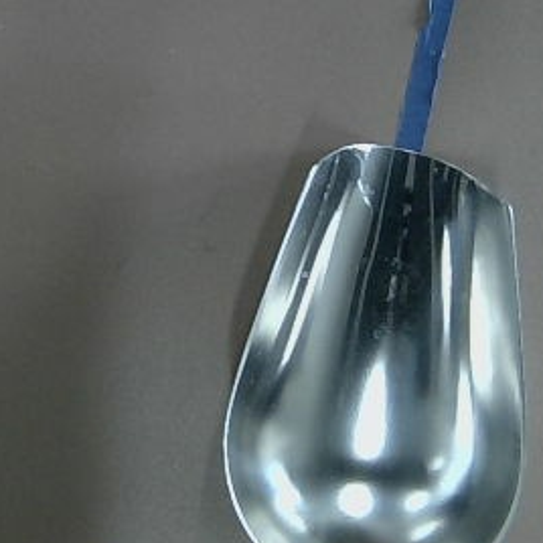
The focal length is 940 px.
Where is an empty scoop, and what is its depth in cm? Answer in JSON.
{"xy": [377, 381], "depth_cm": 31.5}
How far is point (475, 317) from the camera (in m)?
0.32
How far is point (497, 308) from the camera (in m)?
0.32
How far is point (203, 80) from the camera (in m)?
0.34
